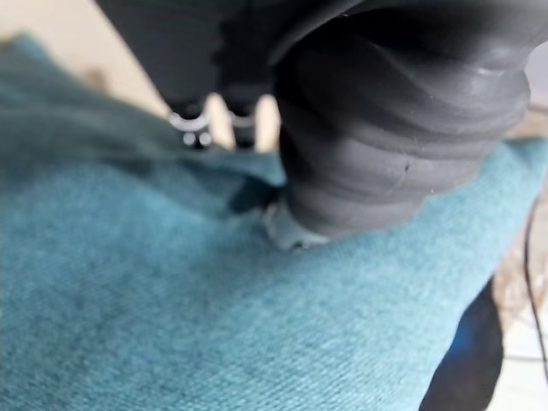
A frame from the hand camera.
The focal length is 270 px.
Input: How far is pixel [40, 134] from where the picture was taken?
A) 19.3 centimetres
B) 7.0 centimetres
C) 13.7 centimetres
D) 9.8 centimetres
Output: D) 9.8 centimetres
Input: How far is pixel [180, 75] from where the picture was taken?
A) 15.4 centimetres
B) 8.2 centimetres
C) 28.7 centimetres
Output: B) 8.2 centimetres
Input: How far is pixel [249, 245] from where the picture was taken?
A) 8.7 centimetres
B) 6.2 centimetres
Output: A) 8.7 centimetres
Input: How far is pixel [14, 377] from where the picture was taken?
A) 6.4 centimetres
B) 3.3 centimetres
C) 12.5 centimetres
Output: A) 6.4 centimetres
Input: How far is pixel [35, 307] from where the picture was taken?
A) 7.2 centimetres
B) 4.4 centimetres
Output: A) 7.2 centimetres
